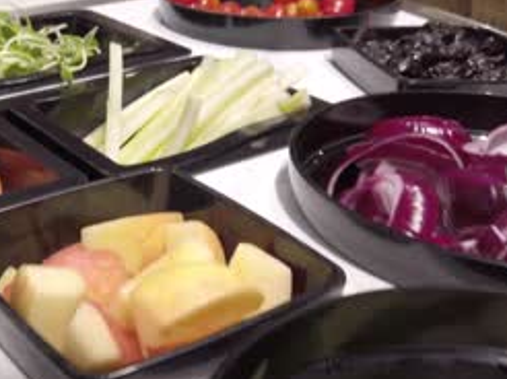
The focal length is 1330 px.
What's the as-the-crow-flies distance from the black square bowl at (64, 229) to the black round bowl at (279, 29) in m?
0.360
